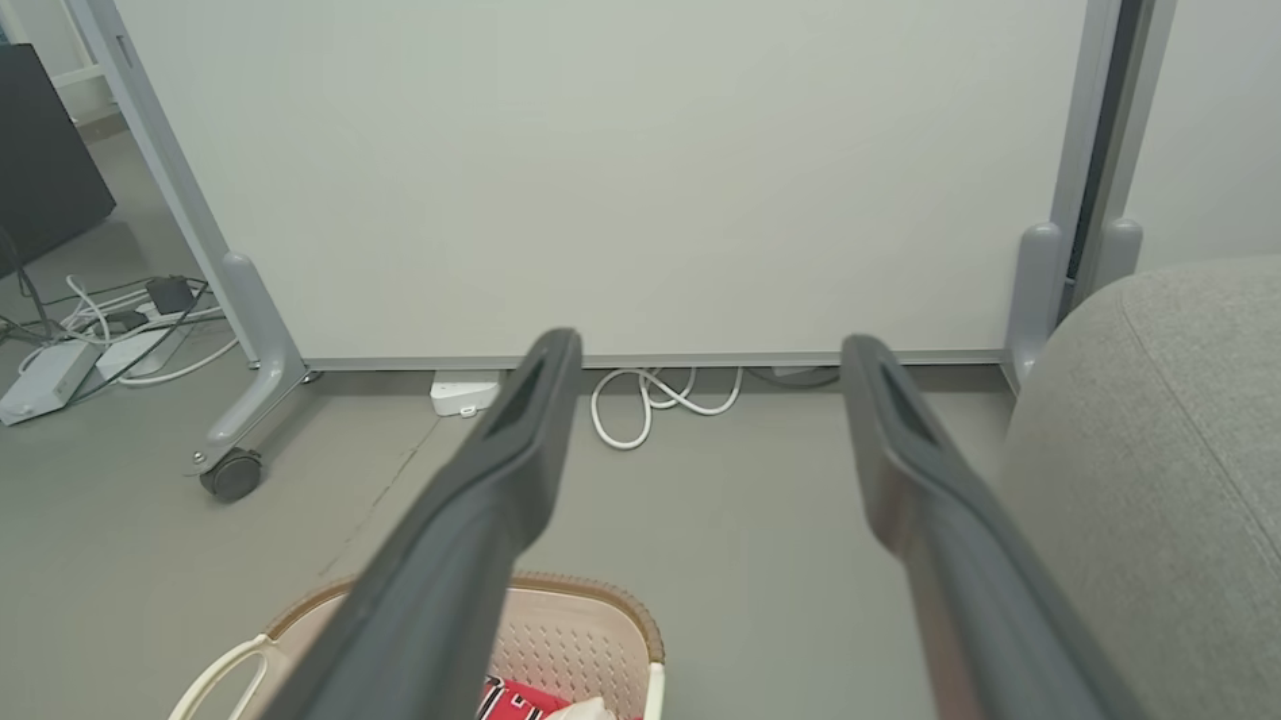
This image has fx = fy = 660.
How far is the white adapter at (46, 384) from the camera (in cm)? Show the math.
Real size ≈ 16.3 cm
Edges: (15, 423), (81, 342)
Apparent size = √((81 - 15)² + (423 - 342)²) = 104 px
Distance from the camera = focal length × real size / apparent size = 660 × 16.3 / 104 = 103.4 cm
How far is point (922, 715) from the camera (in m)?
0.507
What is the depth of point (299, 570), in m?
0.687
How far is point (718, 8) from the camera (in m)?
0.598
